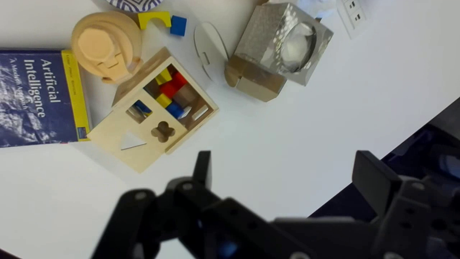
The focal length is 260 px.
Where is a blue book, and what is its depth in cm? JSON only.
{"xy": [36, 97], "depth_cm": 47.9}
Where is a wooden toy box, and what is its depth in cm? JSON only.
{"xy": [143, 77], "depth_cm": 45.5}
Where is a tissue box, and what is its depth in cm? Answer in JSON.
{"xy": [276, 43], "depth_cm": 45.8}
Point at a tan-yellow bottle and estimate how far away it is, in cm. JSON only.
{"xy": [104, 47], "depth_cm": 31.8}
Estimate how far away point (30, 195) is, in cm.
58.6
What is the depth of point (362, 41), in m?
0.674
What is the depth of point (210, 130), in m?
0.652
